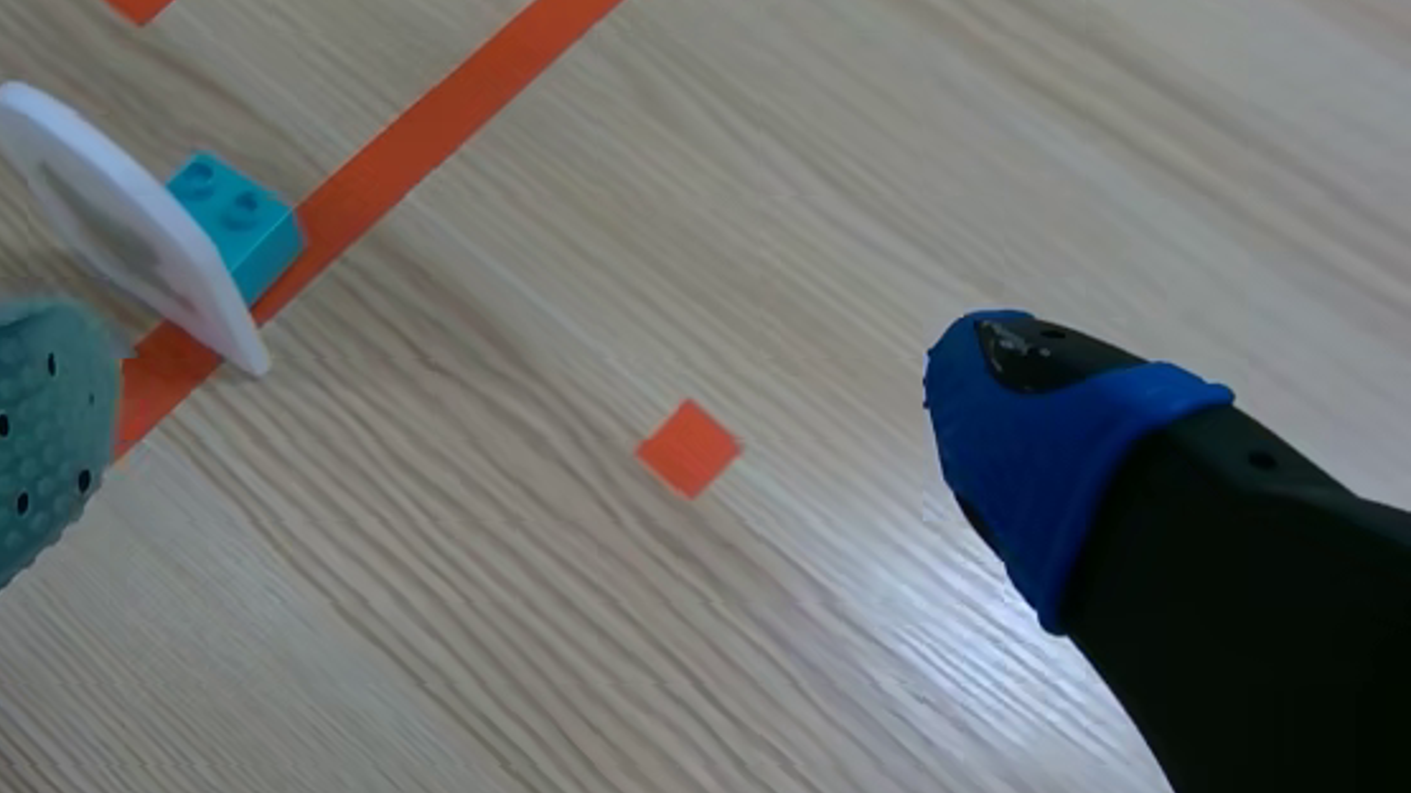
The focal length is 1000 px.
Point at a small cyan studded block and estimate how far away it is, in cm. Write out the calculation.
Pixel: (255, 230)
Opposite edges: (198, 153), (279, 273)
Apparent size = √((279 - 198)² + (273 - 153)²) = 145 px
Real size ≈ 3.6 cm
Distance = focal length · real size / apparent size = 1000 · 3.6 / 145 = 24.8 cm
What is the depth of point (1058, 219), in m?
0.279
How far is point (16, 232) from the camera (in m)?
0.268
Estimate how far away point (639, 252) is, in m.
0.271
